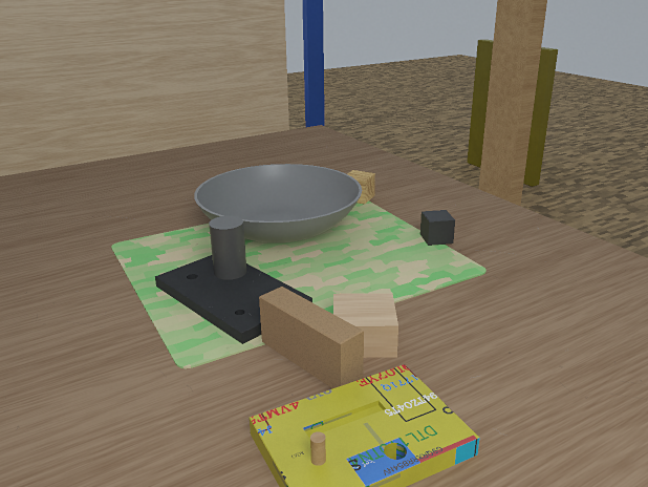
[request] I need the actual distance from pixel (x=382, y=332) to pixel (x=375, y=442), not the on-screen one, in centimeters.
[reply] 10 centimetres
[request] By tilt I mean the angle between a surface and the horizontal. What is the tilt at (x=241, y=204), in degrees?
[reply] 36°
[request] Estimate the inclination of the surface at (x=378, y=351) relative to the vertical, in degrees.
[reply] 0°
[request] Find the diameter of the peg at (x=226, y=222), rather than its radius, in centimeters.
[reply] 3 centimetres
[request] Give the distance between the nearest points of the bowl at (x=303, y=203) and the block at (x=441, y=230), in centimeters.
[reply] 7 centimetres
